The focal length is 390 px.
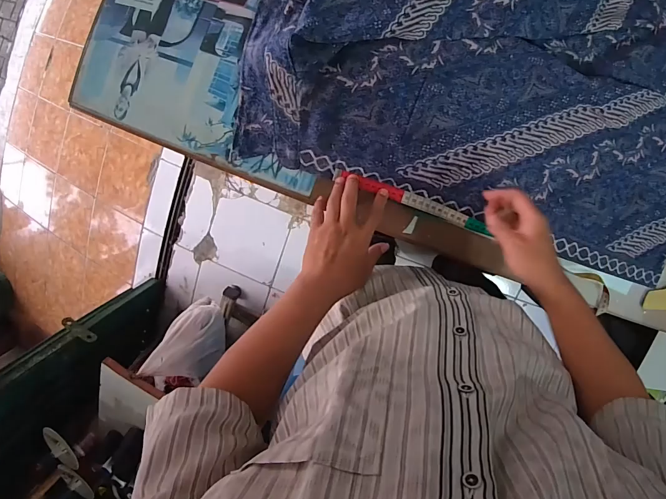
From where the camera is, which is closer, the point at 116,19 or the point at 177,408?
the point at 177,408

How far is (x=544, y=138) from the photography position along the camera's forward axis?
1.558 feet

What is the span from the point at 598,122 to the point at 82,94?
872mm

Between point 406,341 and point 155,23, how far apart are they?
593mm

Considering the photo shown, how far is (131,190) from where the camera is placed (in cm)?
148.7

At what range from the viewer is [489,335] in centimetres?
34.9

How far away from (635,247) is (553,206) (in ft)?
0.61

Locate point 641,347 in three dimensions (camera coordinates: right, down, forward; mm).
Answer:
(694, 256, 656)

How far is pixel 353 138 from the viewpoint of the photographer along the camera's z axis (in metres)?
0.51

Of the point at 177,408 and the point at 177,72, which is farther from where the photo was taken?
the point at 177,72

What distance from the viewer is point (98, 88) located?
54.0 centimetres

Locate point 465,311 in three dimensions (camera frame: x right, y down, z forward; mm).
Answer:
(137, 68, 383)

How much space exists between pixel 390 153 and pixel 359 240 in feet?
0.42

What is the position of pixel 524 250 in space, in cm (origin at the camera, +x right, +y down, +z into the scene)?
(21.3, 0.5, 39.3)

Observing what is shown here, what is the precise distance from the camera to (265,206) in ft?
4.65

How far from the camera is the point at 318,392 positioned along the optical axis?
334 mm

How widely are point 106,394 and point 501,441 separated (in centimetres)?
91.1

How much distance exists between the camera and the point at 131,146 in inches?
57.38

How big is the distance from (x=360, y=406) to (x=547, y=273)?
0.863 ft

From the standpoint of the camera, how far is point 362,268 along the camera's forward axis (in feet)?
1.63
